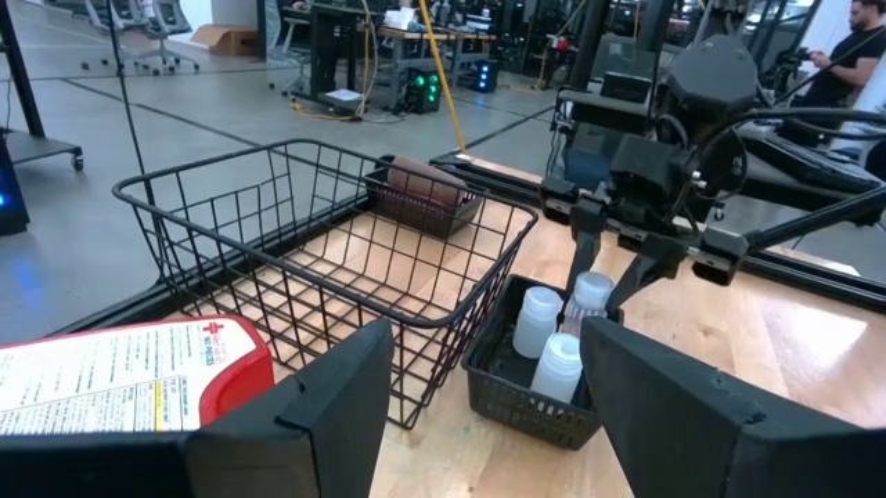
### Does the basket at pixel (420, 282) lie on the left-hand or right-hand side of the gripper?
left

### how far do I still have to push forward to be even with the basket at pixel (420, 282)
Give it in inches.
15 in

